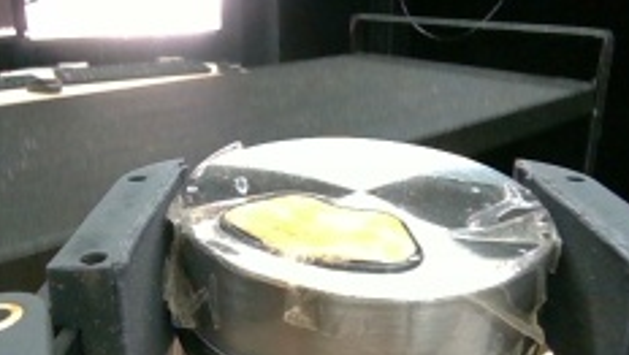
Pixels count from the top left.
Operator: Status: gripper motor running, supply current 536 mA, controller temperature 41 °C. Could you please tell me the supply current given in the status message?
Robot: 536 mA
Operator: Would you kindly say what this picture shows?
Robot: It shows a round metal object, possibly a lid, between the dark jaws of a gripper, with a desk area in the background.
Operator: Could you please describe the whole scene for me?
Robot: A round, shiny metal object with a yellow, dark-edged patch on top sits between two dark gripper jaws, with clear tape or film clinging to its sides. Behind it is a grey surface with a thin metal rail, and a bright screen and a keyboard are at the upper left.
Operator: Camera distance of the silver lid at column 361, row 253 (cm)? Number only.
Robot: 7.9
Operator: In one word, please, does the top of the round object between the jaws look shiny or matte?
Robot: Shiny
